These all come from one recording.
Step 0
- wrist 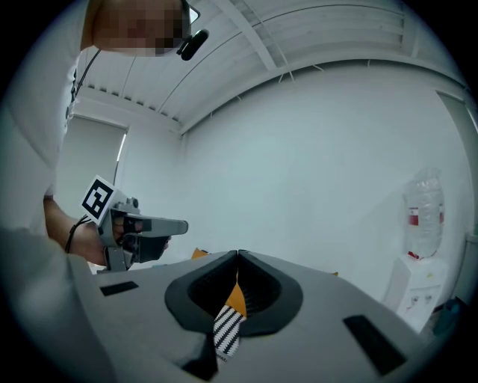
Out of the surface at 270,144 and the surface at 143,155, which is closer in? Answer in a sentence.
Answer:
Measured from the camera, the closer of the surface at 270,144 and the surface at 143,155 is the surface at 270,144.
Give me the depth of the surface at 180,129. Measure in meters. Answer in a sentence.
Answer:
The surface at 180,129 has a depth from the camera of 1.90 metres.
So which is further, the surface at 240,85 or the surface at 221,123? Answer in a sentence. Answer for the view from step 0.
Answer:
Of the surface at 240,85 and the surface at 221,123, the one sitting further away is the surface at 221,123.
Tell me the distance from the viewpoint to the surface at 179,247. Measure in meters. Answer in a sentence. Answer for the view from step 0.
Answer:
The range from the camera to the surface at 179,247 is 1.61 metres.
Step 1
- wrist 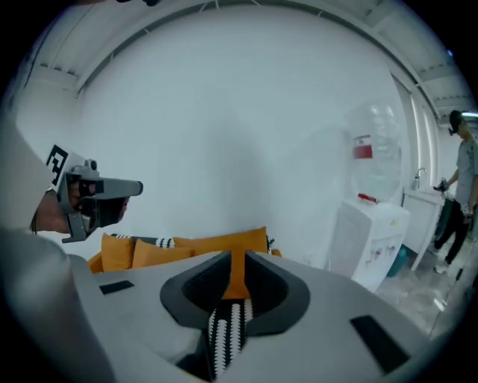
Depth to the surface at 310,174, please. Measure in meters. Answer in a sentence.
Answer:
The camera's distance to the surface at 310,174 comes out to 0.64 metres.
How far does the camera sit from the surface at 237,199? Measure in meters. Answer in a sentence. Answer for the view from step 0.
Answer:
Seen from the camera, the surface at 237,199 lies at a depth of 1.17 metres.
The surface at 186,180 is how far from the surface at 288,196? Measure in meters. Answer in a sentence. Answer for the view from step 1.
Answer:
As the crow flies, the surface at 288,196 to the surface at 186,180 is 0.66 metres.
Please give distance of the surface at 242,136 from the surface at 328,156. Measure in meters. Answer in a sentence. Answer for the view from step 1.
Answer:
The Euclidean distance from the surface at 242,136 to the surface at 328,156 measures 0.57 metres.
